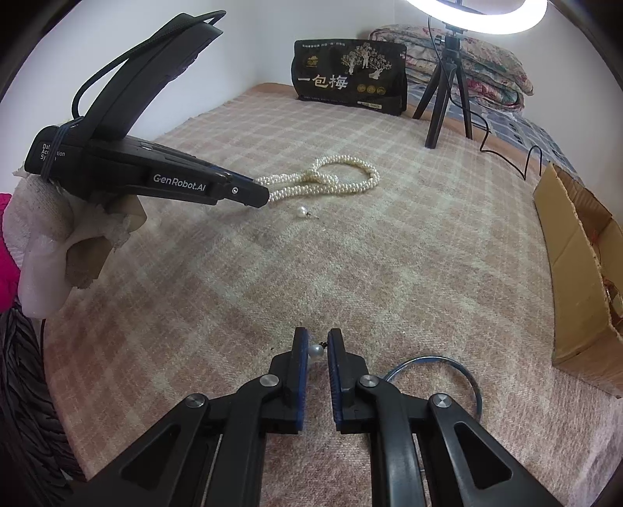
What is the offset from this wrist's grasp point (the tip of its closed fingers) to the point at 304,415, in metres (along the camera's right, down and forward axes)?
(-0.006, 0.039, -0.021)

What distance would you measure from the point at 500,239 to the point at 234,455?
24.4 centimetres

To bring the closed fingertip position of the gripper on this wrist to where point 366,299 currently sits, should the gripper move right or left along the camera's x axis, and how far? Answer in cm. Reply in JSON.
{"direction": "right", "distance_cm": 3.2}

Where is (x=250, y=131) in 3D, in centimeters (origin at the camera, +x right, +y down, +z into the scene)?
(-9.7, -21.4, 31.6)

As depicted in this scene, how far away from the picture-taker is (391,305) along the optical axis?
0.144m

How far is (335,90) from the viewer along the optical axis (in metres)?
0.371

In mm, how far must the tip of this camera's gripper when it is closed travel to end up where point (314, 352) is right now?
9

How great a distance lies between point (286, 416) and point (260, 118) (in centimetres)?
43.6

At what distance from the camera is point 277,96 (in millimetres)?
448

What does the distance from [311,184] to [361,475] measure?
232mm

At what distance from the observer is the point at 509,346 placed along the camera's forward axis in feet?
0.384

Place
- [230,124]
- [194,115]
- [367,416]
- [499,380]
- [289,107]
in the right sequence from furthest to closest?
[194,115] > [289,107] > [230,124] > [499,380] > [367,416]

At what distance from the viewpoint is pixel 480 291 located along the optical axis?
0.144 m

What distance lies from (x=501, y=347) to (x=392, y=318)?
0.275ft

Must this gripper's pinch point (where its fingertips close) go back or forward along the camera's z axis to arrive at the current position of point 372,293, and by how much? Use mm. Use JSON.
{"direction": "forward", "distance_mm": 21}

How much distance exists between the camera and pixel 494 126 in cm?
45.5

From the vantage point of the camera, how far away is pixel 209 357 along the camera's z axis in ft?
0.426

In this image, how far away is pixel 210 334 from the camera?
0.138 meters

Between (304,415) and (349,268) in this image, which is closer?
(304,415)

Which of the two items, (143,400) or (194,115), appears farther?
(194,115)

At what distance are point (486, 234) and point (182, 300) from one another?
10.22 inches

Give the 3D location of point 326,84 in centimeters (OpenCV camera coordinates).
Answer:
(2.5, -36.9, 36.9)

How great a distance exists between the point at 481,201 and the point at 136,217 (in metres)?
0.311

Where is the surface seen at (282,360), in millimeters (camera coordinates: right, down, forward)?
(-12, 35, 87)

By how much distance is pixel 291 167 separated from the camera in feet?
0.796

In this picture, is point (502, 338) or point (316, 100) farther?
point (316, 100)

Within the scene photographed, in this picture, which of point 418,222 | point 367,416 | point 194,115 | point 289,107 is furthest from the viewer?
point 194,115
